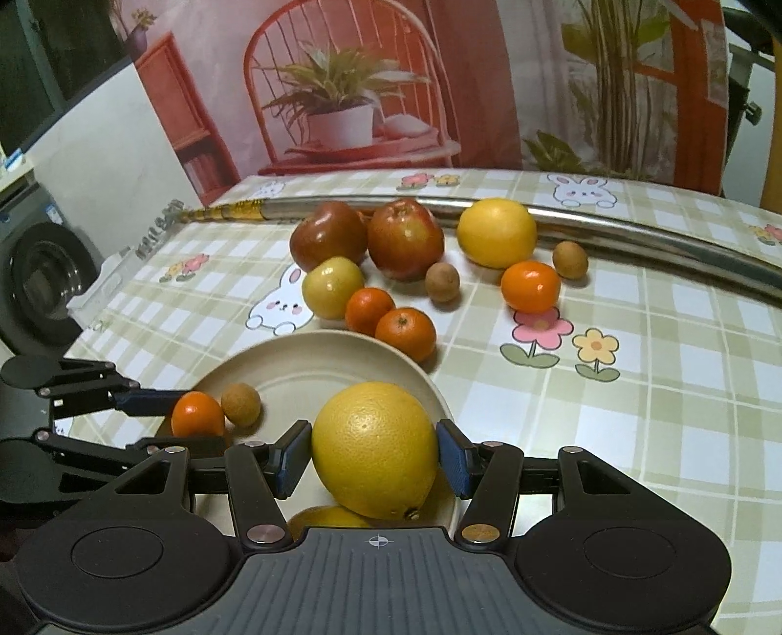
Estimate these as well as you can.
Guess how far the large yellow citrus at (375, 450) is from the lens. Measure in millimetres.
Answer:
It's about 116 millimetres away.
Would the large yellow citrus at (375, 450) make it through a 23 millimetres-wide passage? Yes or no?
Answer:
No
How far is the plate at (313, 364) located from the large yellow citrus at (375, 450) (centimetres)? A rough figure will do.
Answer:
Straight line: 13 centimetres.
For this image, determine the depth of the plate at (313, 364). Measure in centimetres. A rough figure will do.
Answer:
It's 23 centimetres away.
